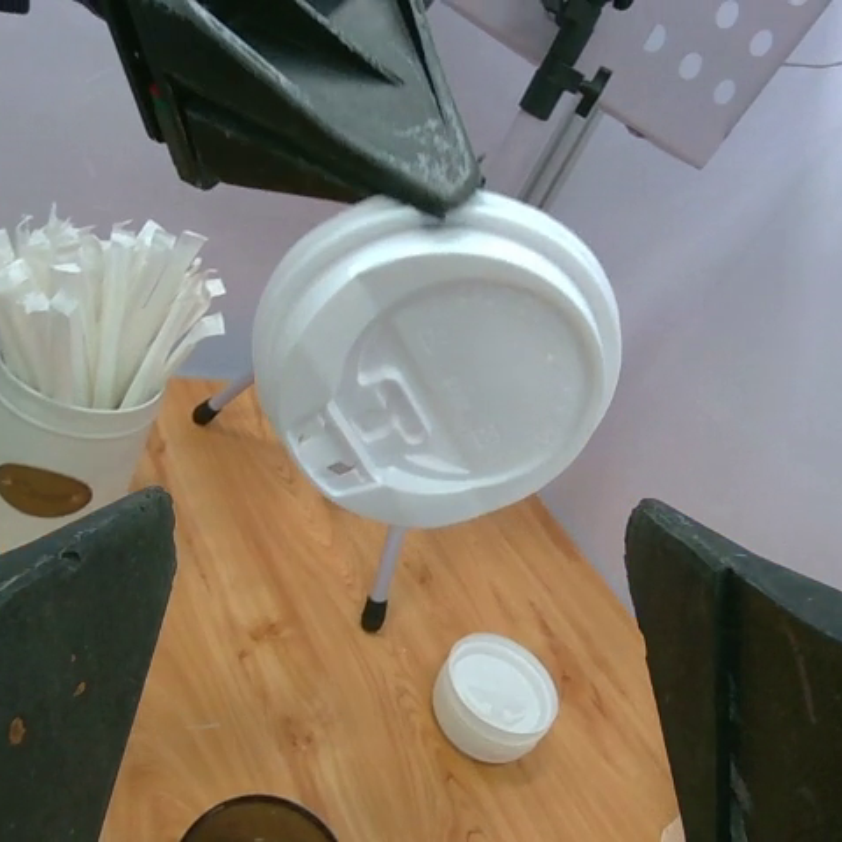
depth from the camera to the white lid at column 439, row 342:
17 cm.
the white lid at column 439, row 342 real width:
8 cm.
